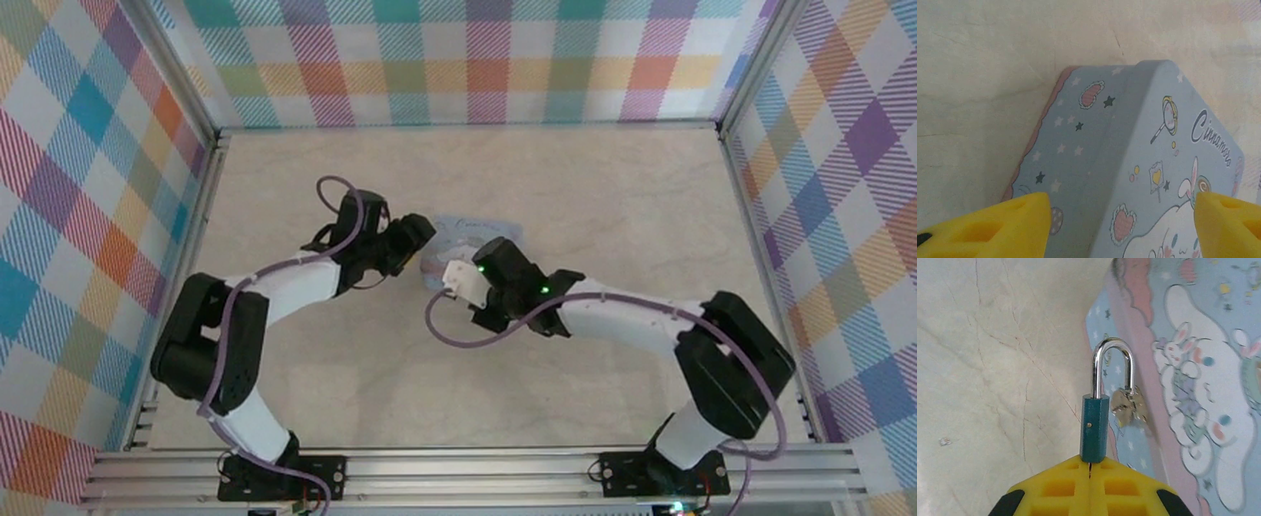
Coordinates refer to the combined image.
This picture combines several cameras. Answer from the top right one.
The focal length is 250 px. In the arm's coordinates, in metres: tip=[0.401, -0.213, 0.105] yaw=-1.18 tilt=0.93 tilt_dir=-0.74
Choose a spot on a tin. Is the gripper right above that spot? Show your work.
Tin: at (1137, 147)
Going straight down, the gripper lands at: (1090, 193)
Error right in the image ≈ 0.019 m
Error up in the image ≈ 0.017 m
Image right, in the arm's axes = (cos(yaw), sin(yaw)) = (cos(-1.18), sin(-1.18)) = (0.381, -0.925)
Image up, in the arm's axes = (-sin(yaw), cos(yaw)) = (0.925, 0.381)
Move = error right × image right + error up × image up = 0.019 × (0.381, -0.925) + 0.017 × (0.925, 0.381) = (0.023, -0.011) m
Goal = tip + move = (0.401, -0.213) + (0.023, -0.011) = (0.424, -0.224) m
Distance to move = √(0.023² + (-0.011)²) = 0.025 m
Lined up (within 0.02 m)? 0.025 ≥ 0.02, so no
